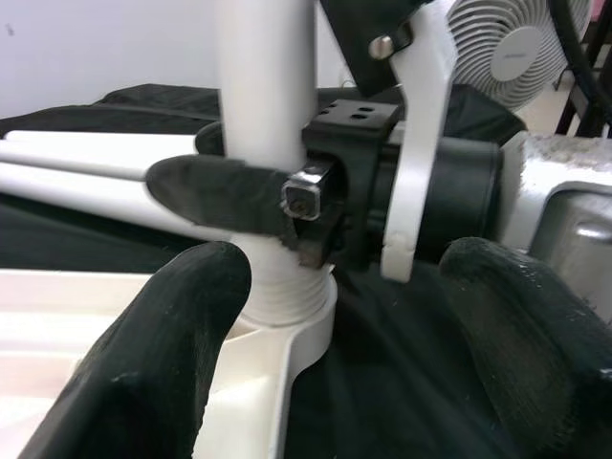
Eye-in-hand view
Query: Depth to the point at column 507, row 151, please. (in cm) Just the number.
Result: 13.5
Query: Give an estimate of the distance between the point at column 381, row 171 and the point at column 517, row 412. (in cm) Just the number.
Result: 8.4
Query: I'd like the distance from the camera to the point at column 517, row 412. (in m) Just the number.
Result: 0.070
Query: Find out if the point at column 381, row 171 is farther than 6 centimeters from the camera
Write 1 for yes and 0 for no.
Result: 1
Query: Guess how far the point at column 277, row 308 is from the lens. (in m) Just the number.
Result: 0.179
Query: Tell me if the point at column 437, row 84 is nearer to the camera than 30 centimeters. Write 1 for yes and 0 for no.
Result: 1
